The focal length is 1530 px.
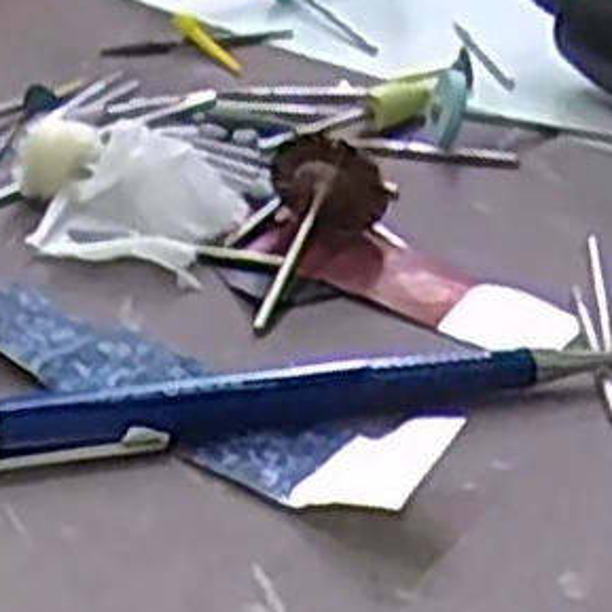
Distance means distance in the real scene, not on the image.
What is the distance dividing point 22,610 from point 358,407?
0.220 ft

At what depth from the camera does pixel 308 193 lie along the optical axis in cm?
30.1

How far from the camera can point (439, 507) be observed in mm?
232

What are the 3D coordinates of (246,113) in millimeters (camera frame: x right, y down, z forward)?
(-13, -44, 349)

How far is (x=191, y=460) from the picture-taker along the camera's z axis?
24.1 cm

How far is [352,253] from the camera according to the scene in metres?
0.298

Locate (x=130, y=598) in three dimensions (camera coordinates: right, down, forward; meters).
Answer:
(-0.025, 0.041, 0.214)

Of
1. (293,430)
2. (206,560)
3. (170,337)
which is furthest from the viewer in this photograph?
(170,337)

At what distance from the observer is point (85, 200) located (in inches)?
12.17

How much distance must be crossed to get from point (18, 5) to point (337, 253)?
15.9 centimetres

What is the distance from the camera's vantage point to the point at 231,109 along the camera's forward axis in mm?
353

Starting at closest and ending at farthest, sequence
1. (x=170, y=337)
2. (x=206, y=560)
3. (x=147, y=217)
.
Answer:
(x=206, y=560), (x=170, y=337), (x=147, y=217)

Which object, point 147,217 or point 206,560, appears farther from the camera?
point 147,217

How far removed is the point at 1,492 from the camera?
233 mm

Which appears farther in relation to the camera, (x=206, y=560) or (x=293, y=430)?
(x=293, y=430)

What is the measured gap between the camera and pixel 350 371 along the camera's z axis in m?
0.247

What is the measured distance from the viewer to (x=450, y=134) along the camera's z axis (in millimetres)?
340

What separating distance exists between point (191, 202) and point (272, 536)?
0.312 ft

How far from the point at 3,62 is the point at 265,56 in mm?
67

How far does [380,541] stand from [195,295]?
78mm

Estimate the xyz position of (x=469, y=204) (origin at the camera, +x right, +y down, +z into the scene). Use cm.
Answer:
(3.4, -2.1, 32.3)
